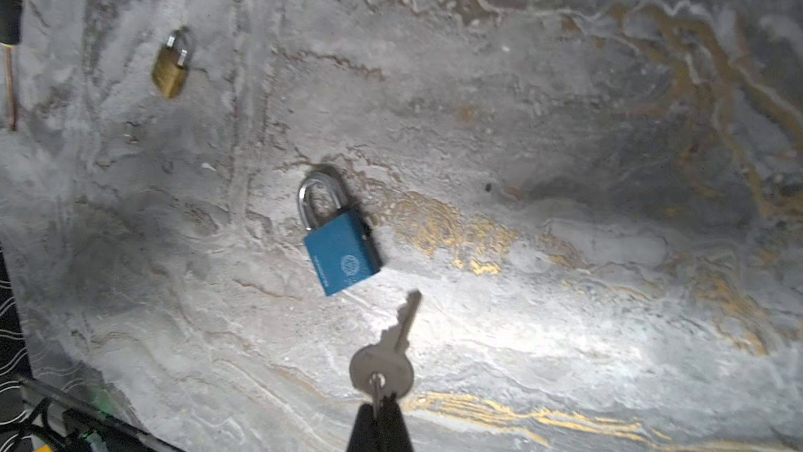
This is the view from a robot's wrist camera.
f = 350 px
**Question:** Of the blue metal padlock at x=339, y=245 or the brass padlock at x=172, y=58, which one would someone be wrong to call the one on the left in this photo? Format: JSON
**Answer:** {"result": "the blue metal padlock"}

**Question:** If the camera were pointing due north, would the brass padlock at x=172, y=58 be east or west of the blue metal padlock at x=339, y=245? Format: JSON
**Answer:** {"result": "west"}

